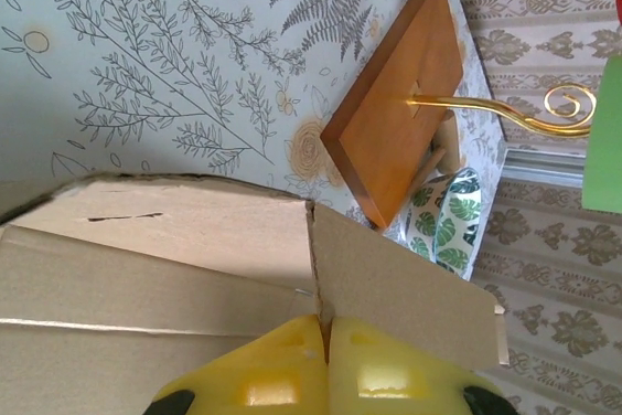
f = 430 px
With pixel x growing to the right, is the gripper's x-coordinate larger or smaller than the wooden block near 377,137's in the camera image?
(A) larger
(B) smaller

B

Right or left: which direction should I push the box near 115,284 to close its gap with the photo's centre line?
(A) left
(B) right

B

